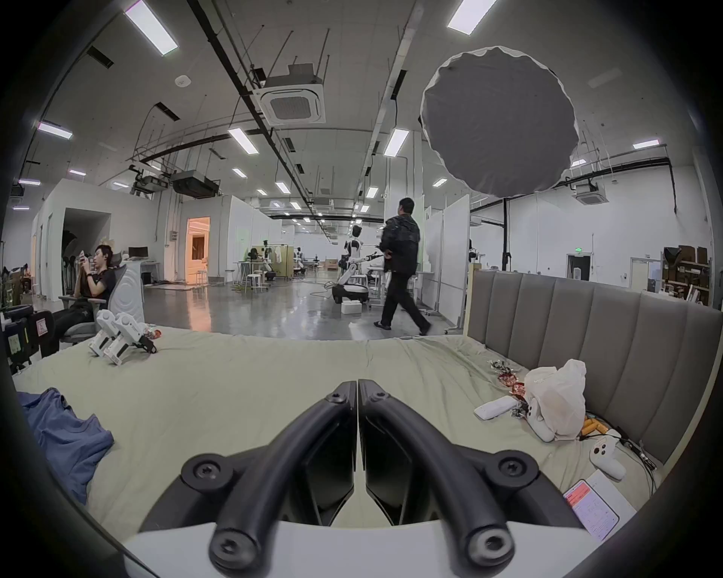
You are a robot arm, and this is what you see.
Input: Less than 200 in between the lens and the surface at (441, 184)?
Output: No.
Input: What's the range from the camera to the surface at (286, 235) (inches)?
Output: 273.5 in.
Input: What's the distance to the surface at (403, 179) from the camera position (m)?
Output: Roughly 5.682 m.
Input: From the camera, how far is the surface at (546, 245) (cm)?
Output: It's about 542.4 cm away.
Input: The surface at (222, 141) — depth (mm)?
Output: About 4405 mm.
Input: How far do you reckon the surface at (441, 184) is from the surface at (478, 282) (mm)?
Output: The distance is about 7060 mm.
